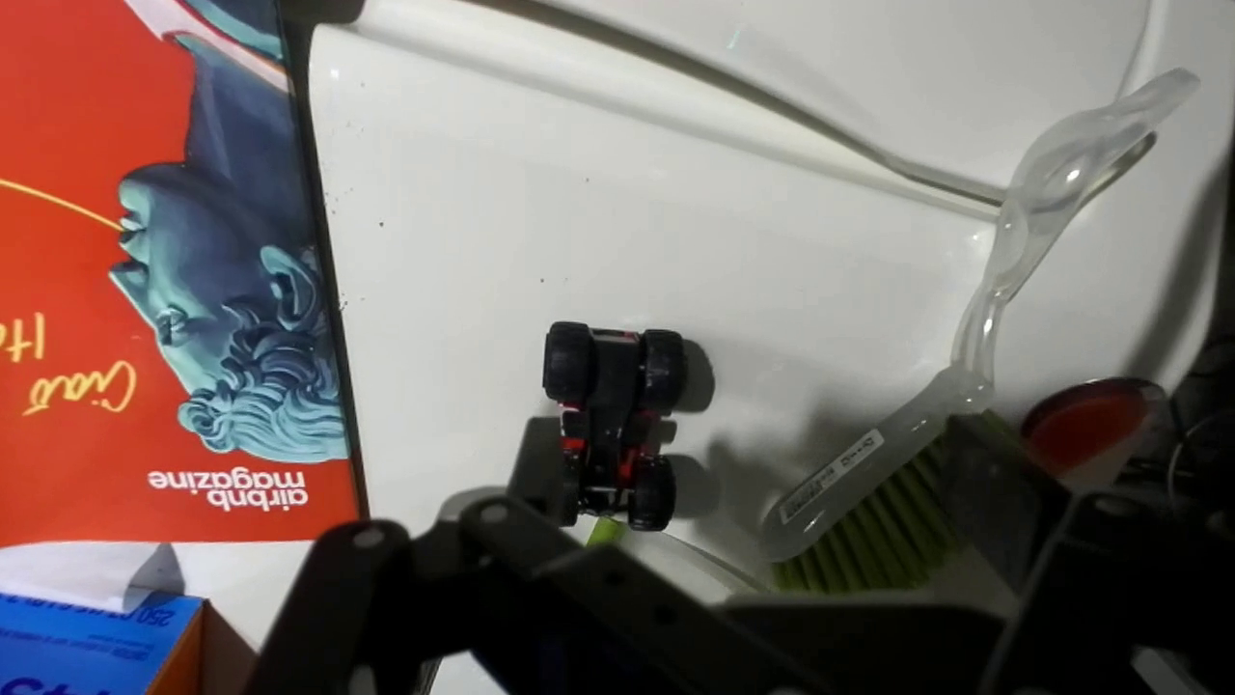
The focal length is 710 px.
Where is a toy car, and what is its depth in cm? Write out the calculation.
Position in the image: (615, 370)
Edges: (603, 516), (618, 330)
Size in the image = sqrt((618 - 603)**2 + (516 - 330)**2) = 187 px
Physical size ~ 7.4 cm
Distance from the camera = focal length * physical size / size in the image = 710 * 7.4 / 187 = 28.1 cm
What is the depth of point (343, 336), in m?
0.30
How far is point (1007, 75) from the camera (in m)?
0.30
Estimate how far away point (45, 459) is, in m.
0.31
